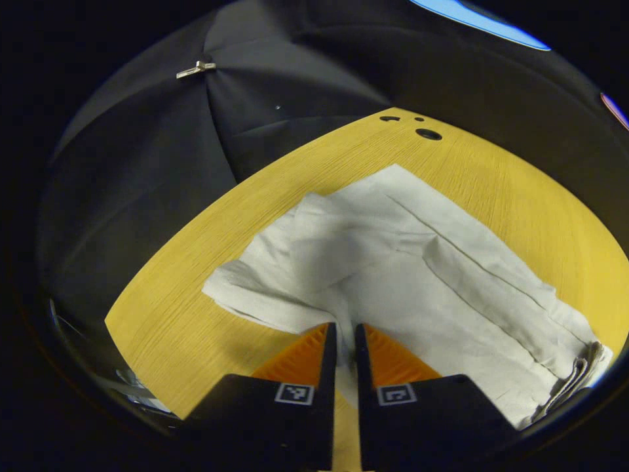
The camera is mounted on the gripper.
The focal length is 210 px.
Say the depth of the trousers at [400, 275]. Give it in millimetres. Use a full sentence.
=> The distance between the lens and the trousers at [400, 275] is 164 millimetres.
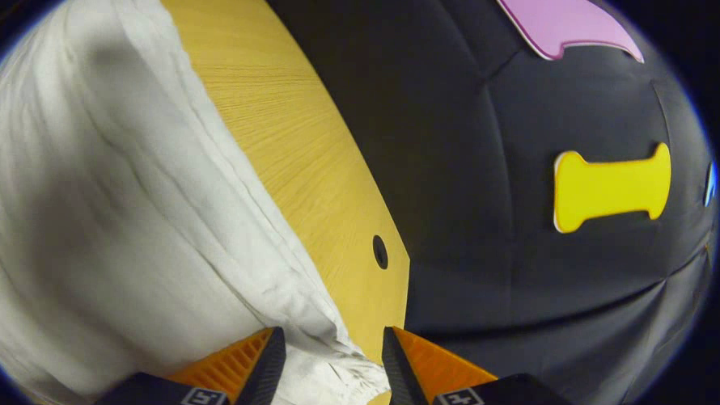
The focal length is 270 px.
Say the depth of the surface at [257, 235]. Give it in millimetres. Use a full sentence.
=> The distance between the lens and the surface at [257, 235] is 141 millimetres.
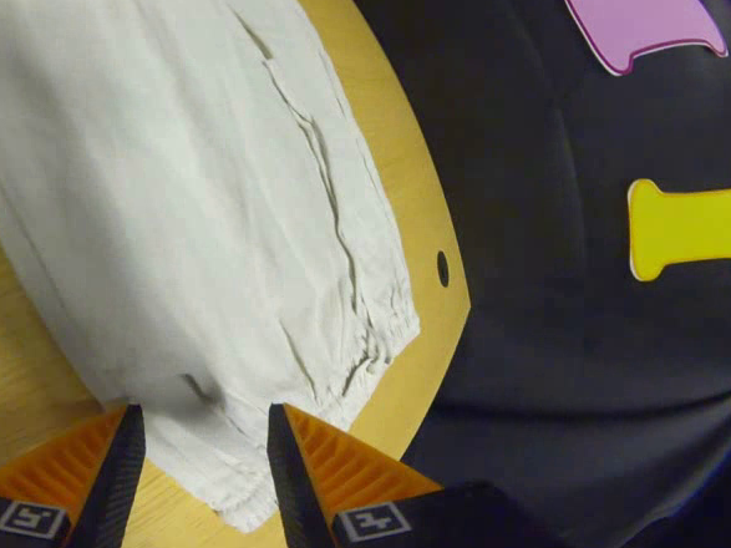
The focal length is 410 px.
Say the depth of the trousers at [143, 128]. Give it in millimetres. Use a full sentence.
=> The distance between the lens and the trousers at [143, 128] is 148 millimetres.
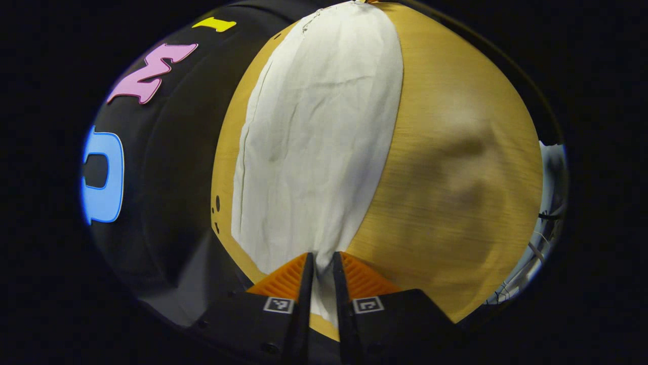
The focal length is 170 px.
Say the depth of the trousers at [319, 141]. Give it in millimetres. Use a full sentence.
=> The distance between the lens and the trousers at [319, 141] is 152 millimetres.
